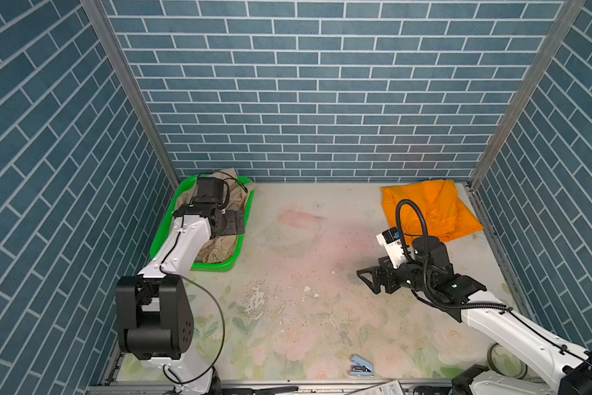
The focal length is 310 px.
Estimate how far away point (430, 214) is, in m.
1.108
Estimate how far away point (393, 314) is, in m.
0.904
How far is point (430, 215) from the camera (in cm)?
110.5
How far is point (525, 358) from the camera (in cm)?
48.8
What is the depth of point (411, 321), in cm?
89.1
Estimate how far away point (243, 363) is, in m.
0.821
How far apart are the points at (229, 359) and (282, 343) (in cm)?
14.2
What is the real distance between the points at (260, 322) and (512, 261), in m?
0.860
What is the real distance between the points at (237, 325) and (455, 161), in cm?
98.0
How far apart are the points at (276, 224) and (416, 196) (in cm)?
53.2
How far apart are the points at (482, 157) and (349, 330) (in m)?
0.829
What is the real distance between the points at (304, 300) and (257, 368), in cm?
22.2
